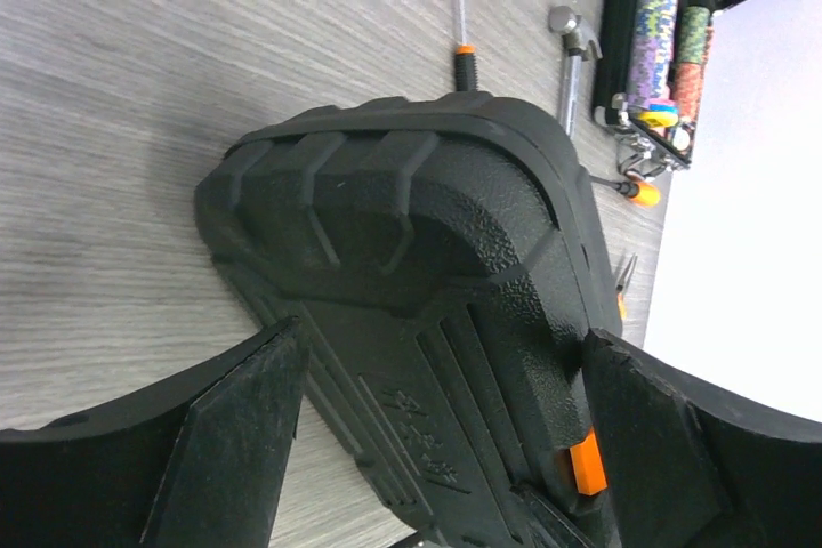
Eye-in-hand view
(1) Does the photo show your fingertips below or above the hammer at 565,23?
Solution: Below
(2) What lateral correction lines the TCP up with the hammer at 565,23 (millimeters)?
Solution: 94 mm to the right
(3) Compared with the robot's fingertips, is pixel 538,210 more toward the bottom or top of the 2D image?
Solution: Top
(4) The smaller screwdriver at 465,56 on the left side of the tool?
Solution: Nope
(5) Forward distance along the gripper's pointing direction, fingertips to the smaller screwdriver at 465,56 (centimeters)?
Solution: 21.7 cm
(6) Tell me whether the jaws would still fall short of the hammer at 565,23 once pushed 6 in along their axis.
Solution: Yep
